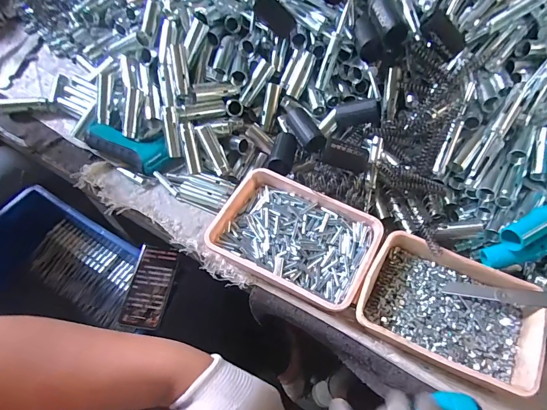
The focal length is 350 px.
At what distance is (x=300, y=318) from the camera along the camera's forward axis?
1.408 feet

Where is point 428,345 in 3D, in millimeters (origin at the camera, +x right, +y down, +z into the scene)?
(183, 166, 390)

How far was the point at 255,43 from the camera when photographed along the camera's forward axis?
0.56m

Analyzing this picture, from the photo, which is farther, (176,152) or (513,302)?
(176,152)

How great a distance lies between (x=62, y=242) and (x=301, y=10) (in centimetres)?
68.3

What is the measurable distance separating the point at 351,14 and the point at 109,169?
415mm

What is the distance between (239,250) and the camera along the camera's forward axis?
1.479 ft

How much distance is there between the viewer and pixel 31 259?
2.612 feet

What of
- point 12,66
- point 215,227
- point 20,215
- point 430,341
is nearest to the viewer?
point 430,341

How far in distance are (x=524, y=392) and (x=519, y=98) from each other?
0.37 metres

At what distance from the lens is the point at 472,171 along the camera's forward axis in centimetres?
47.3

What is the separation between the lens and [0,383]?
25.4cm

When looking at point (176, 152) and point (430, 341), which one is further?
point (176, 152)

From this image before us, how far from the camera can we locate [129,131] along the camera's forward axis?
543mm

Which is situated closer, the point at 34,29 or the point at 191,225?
the point at 191,225

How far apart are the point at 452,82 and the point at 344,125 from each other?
158 mm

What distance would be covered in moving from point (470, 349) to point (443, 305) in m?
0.06

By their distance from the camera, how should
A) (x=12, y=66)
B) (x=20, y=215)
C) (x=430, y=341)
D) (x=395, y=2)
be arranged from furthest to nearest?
1. (x=20, y=215)
2. (x=12, y=66)
3. (x=395, y=2)
4. (x=430, y=341)

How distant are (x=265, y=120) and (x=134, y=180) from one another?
21.2cm

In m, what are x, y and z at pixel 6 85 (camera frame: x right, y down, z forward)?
(-0.444, -0.196, 0.649)

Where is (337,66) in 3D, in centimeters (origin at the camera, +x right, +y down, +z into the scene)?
(10.0, -21.0, 56.5)

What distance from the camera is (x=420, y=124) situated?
50.8cm

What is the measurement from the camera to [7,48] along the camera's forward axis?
705 millimetres
